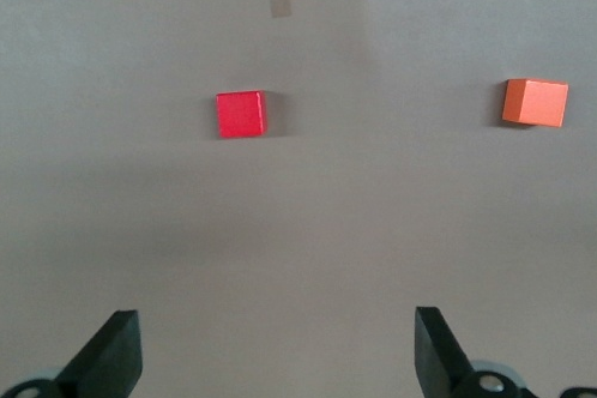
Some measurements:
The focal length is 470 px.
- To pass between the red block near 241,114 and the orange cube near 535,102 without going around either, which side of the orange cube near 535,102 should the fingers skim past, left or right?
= left
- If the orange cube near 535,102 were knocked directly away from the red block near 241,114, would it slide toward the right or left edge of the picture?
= right
